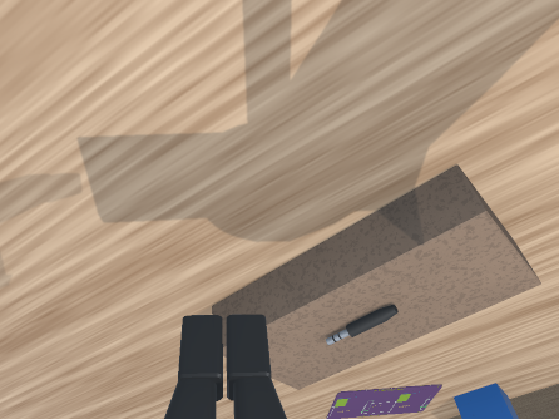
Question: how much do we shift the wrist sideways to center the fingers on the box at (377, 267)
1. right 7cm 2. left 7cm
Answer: 1. right 7cm

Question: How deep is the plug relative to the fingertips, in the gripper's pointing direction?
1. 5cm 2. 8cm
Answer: 2. 8cm

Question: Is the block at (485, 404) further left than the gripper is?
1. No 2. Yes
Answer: 1. No

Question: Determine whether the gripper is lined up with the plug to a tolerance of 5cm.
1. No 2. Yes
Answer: 1. No

